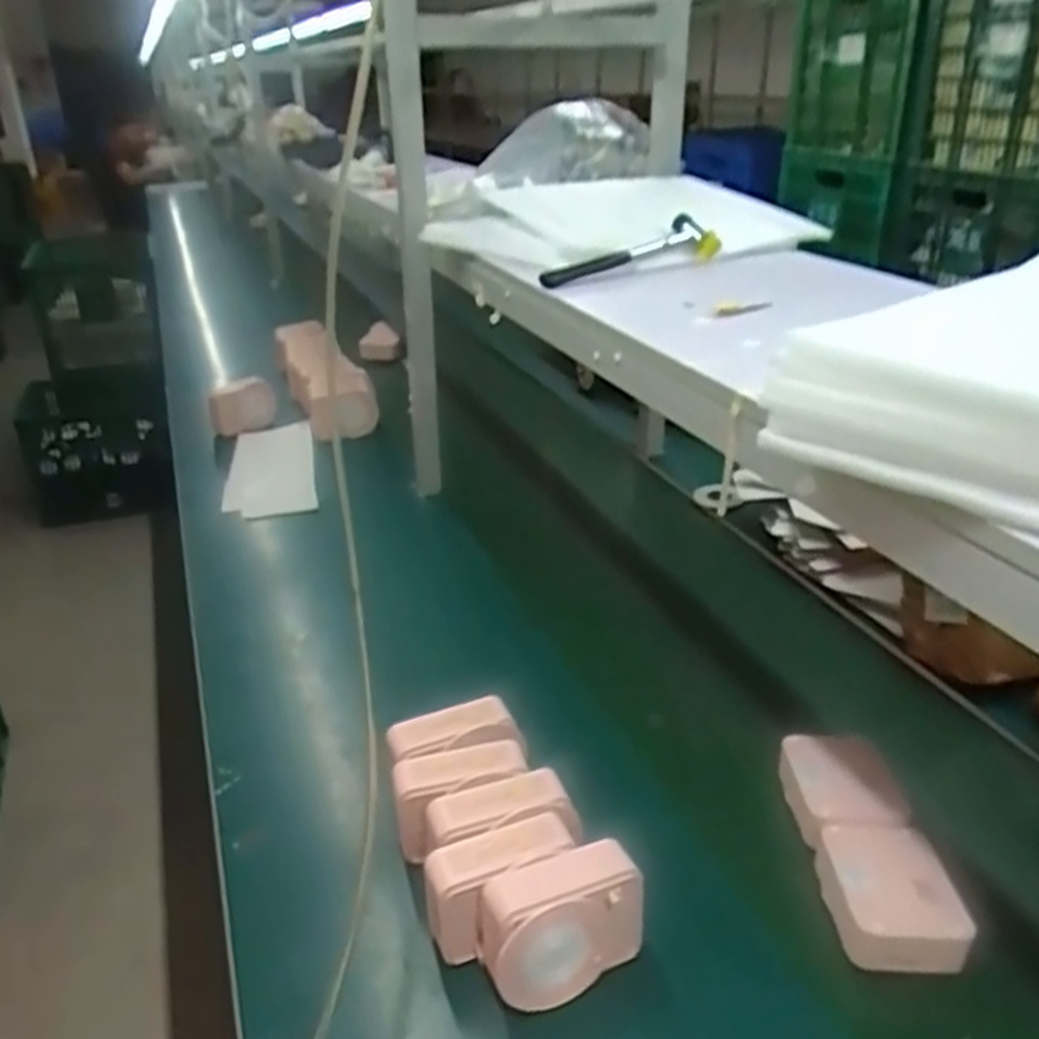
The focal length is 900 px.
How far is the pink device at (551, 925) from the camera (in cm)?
74.1
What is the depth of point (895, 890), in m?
0.774
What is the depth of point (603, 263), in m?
1.052
